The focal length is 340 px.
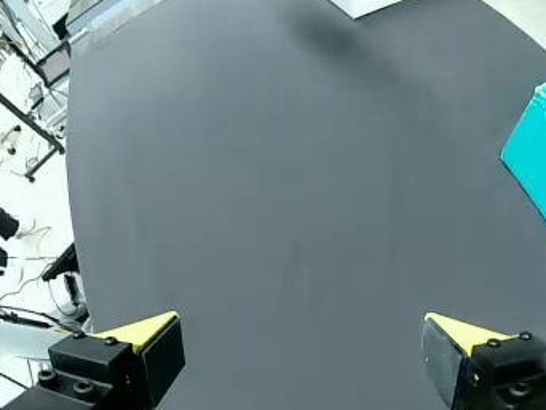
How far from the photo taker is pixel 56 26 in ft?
5.825

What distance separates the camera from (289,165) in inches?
19.30

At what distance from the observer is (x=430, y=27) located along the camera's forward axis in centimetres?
53.5

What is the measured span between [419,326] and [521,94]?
0.426m

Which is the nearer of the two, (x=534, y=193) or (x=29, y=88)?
(x=534, y=193)

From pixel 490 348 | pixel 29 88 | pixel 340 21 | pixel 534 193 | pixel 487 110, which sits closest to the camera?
pixel 490 348

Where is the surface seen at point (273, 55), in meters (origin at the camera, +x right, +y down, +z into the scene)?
(-0.002, -0.286, 0.595)

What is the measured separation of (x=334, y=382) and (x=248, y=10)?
2.455 feet

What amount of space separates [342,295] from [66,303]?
1.050 meters

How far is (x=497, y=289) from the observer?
34.8 centimetres

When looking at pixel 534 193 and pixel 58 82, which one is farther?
pixel 58 82

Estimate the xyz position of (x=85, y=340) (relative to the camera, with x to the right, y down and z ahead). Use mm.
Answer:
(-55, 39, 80)

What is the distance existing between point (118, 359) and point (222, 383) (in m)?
0.376

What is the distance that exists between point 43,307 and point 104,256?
56.01 inches

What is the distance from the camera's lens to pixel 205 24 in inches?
27.45

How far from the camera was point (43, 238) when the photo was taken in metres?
1.632

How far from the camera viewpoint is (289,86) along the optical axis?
550 millimetres

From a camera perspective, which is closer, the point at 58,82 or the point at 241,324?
the point at 241,324

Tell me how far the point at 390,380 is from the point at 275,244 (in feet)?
0.761

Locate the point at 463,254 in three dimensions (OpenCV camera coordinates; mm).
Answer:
(244, 65, 378)

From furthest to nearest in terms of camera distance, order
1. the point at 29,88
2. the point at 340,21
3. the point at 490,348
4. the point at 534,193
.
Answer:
the point at 29,88, the point at 340,21, the point at 534,193, the point at 490,348

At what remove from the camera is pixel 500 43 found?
1.589ft

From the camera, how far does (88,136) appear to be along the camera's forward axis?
650mm
